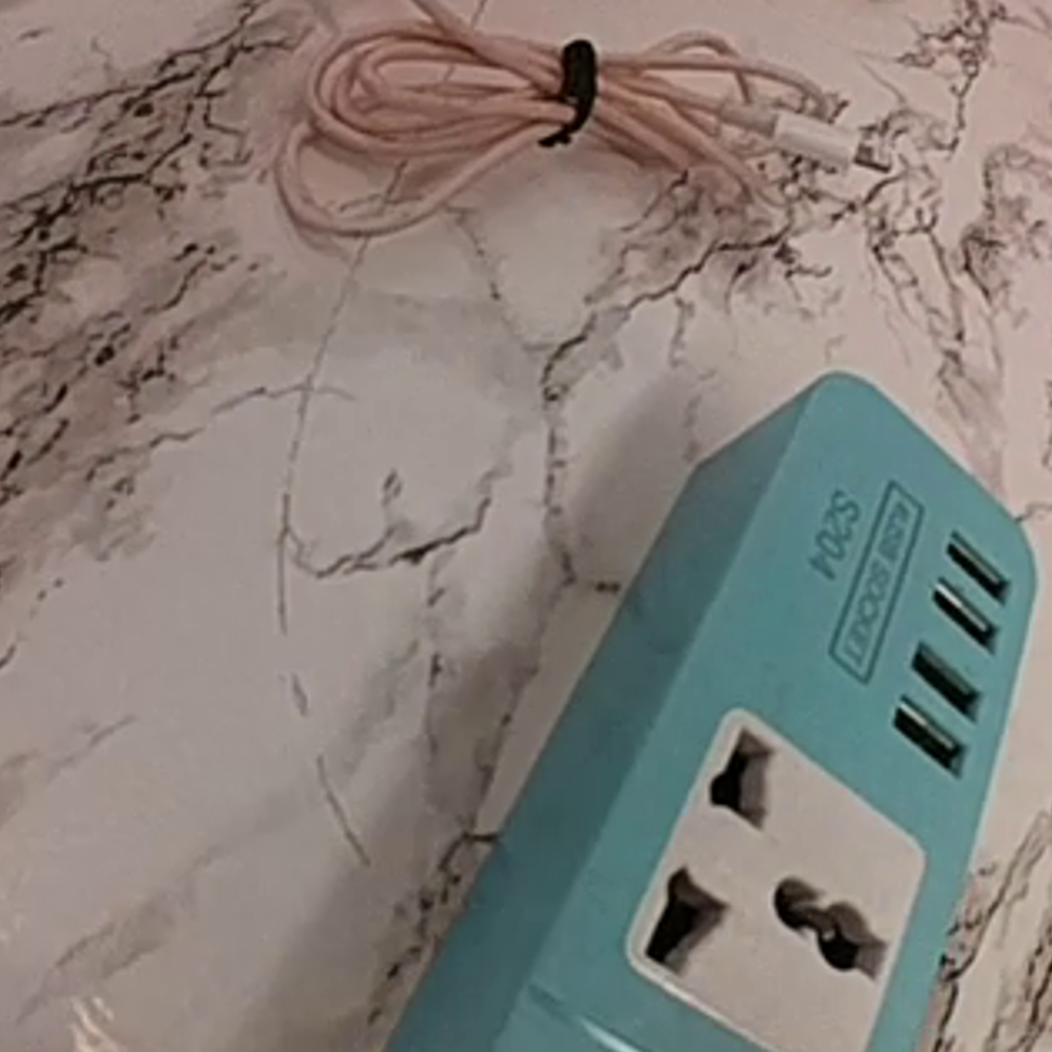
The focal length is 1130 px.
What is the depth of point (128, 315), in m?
0.14
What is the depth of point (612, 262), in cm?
18.6
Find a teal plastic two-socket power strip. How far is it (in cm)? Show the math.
Pixel: (829, 586)
Opposite edges: (491, 855), (920, 1031)
Apparent span = √((920 - 491)² + (1031 - 855)²) = 464 px
Actual span ≈ 5.5 cm
Depth = focal length · actual span / apparent span = 1130 · 5.5 / 464 = 13.4 cm
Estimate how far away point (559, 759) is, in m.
0.14
